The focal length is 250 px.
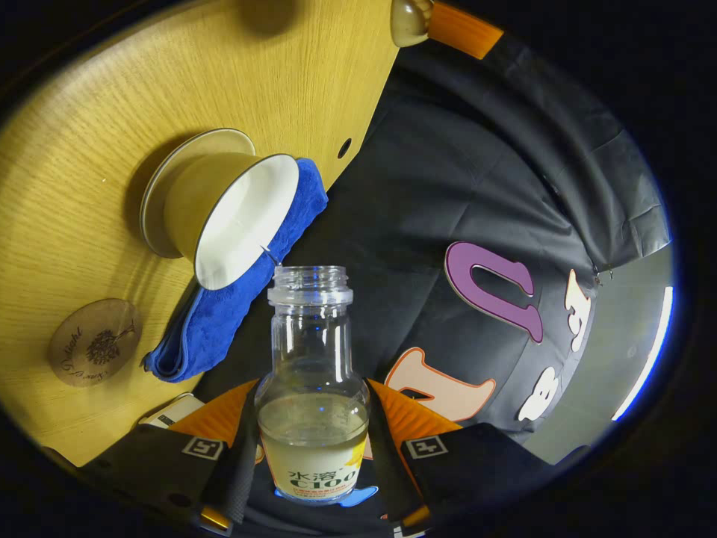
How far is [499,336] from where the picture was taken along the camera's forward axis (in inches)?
22.32

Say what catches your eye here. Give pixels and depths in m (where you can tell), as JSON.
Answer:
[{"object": "blue cloth", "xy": [227, 314]}, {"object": "saucer", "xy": [156, 202], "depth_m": 0.092}, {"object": "teacup", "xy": [227, 217]}, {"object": "coaster", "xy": [94, 353]}]

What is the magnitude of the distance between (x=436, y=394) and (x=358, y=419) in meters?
0.534

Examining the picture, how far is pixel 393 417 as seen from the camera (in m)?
0.093

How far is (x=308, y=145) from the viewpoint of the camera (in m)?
0.284

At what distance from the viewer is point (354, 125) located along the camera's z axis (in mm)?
415

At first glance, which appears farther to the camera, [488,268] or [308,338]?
[488,268]

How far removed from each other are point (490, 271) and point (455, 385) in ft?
1.124

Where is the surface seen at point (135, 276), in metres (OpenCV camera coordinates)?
(-0.166, 0.005, 0.120)

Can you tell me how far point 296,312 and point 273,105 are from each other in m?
0.210

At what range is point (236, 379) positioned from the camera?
0.467 meters

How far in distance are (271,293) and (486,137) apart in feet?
2.466

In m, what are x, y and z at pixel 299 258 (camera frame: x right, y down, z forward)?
(-0.148, -0.029, 0.579)

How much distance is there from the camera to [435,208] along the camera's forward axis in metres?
0.552

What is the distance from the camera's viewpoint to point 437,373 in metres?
0.526

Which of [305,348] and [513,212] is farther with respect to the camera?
[513,212]

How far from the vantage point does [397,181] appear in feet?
1.833
